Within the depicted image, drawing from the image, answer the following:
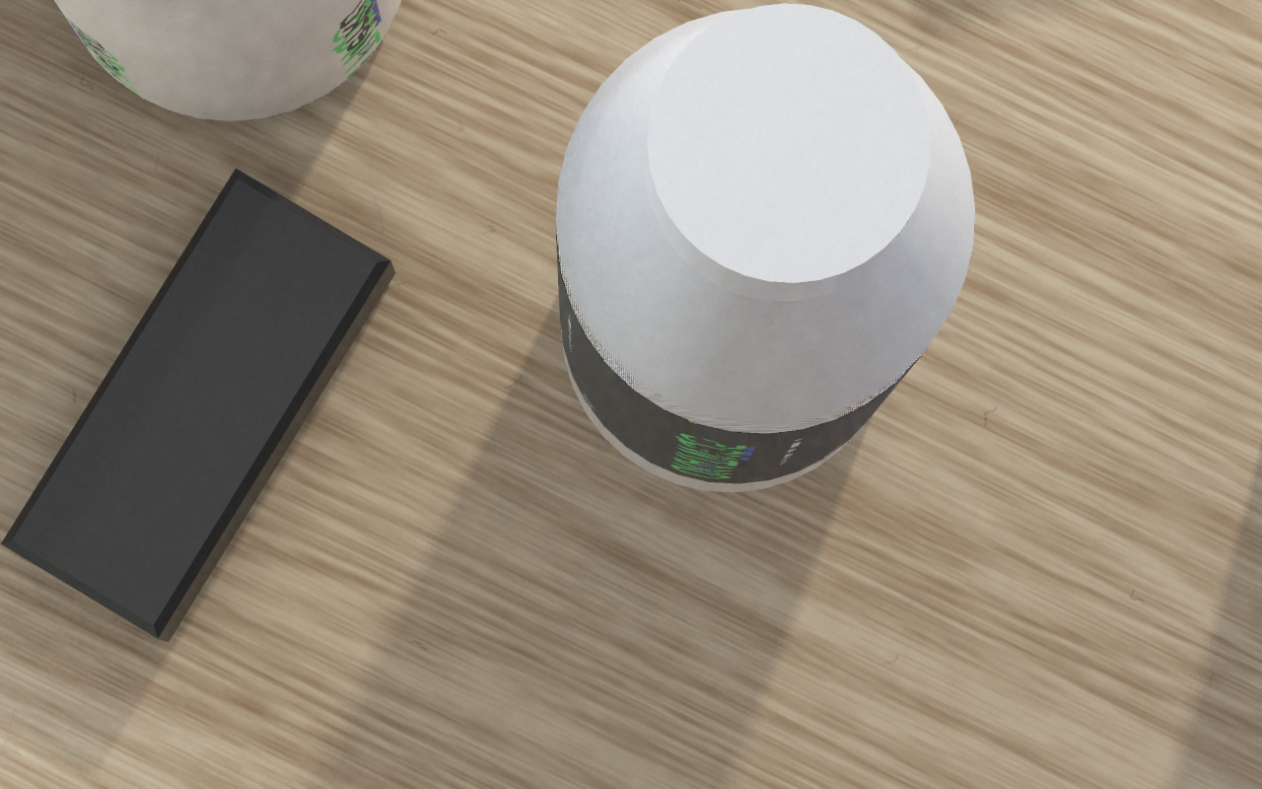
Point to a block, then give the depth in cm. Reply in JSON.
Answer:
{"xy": [200, 405], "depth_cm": 44.1}

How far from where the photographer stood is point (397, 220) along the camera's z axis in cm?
45.9

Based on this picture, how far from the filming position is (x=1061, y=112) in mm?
463

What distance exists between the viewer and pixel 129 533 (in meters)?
0.44

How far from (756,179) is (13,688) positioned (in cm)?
17.7

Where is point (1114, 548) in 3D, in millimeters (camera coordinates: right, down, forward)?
(72, 23, 455)

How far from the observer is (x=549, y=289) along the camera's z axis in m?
0.46

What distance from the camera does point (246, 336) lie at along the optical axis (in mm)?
442

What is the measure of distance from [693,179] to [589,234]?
0.04 m

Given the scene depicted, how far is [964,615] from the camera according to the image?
1.488ft

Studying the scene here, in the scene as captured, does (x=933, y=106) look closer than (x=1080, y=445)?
Yes

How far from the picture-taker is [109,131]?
46.0 cm

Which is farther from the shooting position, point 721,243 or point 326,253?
point 326,253

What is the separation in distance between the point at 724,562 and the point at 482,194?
6.6cm

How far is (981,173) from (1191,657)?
0.258ft

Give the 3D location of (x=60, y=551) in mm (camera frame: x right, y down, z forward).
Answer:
(-81, 22, 438)

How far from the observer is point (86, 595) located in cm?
43.9
